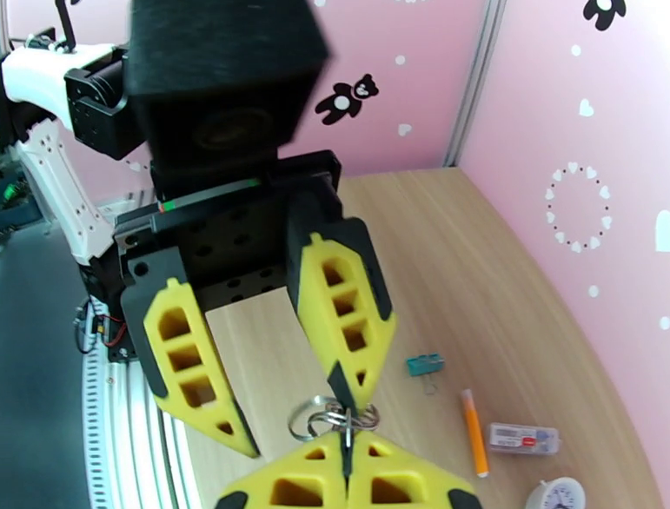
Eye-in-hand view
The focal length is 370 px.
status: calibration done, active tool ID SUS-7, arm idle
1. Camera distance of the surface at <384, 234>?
69.2 centimetres
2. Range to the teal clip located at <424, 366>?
49.7 centimetres
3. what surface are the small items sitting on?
They're on a light wood-grain tabletop.
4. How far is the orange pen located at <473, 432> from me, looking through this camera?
42.7 centimetres
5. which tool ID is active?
SUS-7
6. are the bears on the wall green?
No, the bears on the wall are black.
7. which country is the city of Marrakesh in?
Morocco
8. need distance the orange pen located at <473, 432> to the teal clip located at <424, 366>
12.3 centimetres
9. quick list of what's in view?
robot arm, yellow gripper fingers, metal rings, binder clip, pen, small clear case, round white dial
